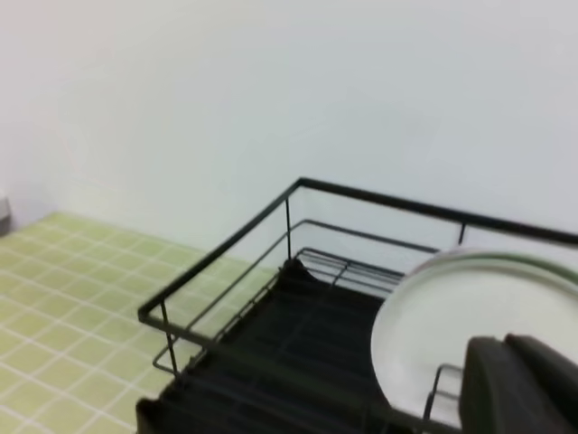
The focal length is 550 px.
Question: From the camera, how far is the plate seen at <433, 326> in centimetres?
Answer: 46.7 centimetres

Question: Is it the case that the spot at <424, 410> lies farther from the camera than the spot at <364, 133>? Reply YES or NO.
Answer: NO

Question: Q: distance between the plate seen at <433, 326> and the spot at <364, 133> in centimetres?
Answer: 25.6 centimetres

